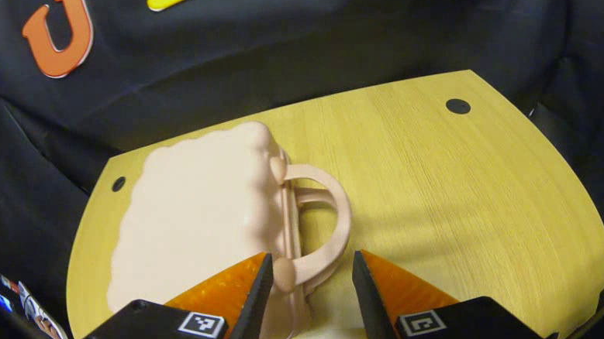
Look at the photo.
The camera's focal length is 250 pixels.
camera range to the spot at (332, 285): 27 centimeters
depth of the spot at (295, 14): 36 centimeters
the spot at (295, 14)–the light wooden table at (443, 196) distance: 42 centimeters
